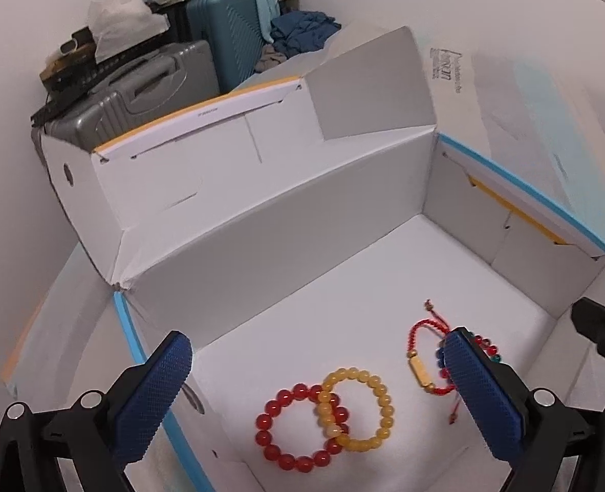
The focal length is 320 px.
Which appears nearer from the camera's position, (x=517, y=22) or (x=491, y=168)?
(x=491, y=168)

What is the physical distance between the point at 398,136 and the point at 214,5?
0.679 meters

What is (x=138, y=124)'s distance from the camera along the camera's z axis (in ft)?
1.770

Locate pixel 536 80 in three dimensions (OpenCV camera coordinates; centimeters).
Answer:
(75.4, -54.7, 70.5)

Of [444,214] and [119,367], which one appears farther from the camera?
[444,214]

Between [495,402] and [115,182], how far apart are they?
0.438 m

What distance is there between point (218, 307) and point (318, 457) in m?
0.149

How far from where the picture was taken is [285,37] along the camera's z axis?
849 millimetres

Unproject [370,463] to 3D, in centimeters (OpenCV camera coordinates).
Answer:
(5.1, 17.0, 19.9)

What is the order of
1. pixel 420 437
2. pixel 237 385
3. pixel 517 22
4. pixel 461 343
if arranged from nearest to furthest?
pixel 461 343, pixel 420 437, pixel 237 385, pixel 517 22

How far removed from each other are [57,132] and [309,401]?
612 millimetres

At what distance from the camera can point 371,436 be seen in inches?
8.40

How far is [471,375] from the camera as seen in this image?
81mm

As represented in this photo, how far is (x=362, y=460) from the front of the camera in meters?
0.201

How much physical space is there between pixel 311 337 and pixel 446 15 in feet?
3.677

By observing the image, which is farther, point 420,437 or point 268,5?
point 268,5

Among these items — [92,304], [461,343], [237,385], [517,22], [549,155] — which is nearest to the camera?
[461,343]

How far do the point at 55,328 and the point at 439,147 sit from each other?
1.656 ft

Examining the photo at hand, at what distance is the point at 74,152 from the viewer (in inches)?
9.50

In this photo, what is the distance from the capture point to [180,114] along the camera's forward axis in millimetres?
382

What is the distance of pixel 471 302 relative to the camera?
29.1 centimetres

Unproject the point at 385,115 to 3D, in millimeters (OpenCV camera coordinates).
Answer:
(102, -163, 360)

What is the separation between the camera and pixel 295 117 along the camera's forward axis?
0.468 meters
